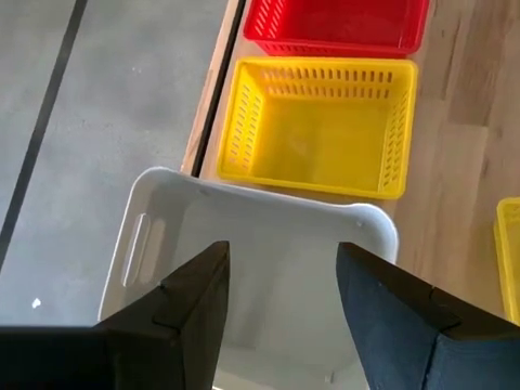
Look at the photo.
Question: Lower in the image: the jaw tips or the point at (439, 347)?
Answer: the point at (439, 347)

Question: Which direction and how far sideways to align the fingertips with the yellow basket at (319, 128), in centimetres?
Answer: 5.0 right

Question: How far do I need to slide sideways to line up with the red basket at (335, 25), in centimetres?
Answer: 7.1 right

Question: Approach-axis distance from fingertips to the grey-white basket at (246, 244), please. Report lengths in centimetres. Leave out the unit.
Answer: 21.2

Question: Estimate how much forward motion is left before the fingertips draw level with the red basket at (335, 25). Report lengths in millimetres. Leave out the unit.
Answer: 319

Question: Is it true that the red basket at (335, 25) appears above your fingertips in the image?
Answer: yes

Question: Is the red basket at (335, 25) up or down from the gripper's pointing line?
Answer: up

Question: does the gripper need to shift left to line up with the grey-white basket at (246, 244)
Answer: yes

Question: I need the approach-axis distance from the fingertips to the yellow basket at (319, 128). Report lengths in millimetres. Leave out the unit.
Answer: 260

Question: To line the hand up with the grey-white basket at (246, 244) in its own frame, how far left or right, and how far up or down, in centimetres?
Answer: 2.3 left / 10.4 down

